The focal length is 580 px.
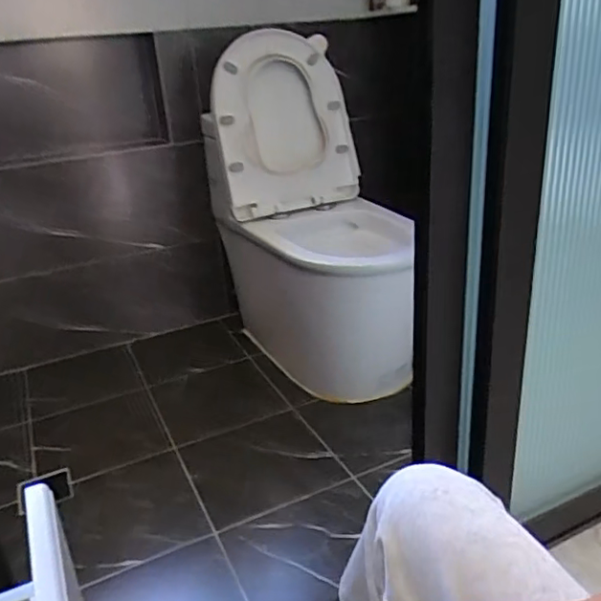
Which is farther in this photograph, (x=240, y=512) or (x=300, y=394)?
(x=300, y=394)

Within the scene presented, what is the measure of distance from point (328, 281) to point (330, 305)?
8.2cm

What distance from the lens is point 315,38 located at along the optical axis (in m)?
1.55

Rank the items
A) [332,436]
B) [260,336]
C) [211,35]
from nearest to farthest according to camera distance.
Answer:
1. [332,436]
2. [211,35]
3. [260,336]

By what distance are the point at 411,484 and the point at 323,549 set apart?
0.61m

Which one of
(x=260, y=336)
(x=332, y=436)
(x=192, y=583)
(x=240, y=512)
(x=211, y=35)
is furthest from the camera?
(x=260, y=336)

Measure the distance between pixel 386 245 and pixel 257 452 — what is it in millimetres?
642

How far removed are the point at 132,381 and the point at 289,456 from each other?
0.59m

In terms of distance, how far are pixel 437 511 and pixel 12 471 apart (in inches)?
45.57

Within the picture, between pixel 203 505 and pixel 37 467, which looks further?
pixel 37 467

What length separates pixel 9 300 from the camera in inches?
65.26

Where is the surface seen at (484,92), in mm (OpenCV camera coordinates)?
(212, -240, 671)

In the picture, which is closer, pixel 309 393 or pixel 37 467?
pixel 37 467

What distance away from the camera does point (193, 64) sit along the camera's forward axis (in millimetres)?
1589

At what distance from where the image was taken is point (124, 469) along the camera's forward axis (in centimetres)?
128.5

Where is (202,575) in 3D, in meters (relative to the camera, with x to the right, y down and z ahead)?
(-0.174, 0.487, 1.030)

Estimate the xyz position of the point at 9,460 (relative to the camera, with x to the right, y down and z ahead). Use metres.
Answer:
(-0.670, 0.368, 1.338)

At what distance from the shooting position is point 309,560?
102.6 cm

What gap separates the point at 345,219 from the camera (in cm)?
159.2

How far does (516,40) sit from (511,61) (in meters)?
0.02

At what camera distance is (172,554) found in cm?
106.9

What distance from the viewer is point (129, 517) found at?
1.14 m

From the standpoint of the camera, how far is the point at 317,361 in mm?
1472
